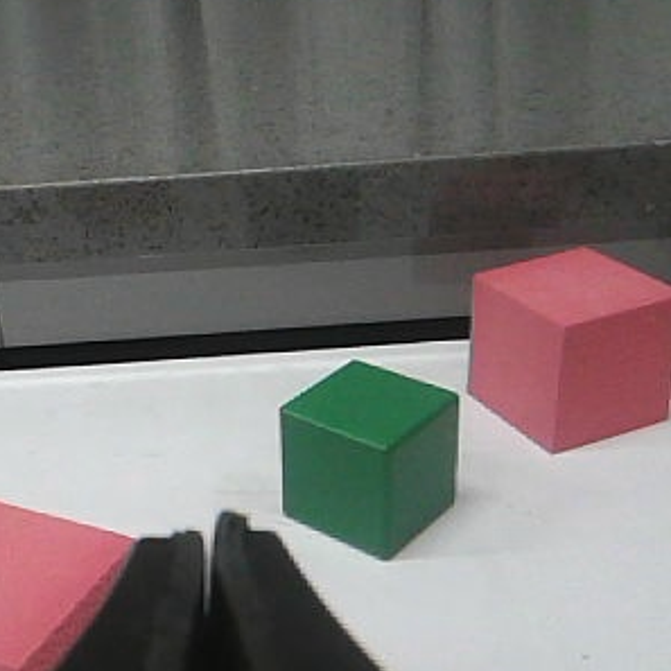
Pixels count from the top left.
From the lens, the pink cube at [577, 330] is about 42.9 cm away.
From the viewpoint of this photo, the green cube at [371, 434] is 38.2 cm away.
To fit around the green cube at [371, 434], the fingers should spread 6.3 cm.
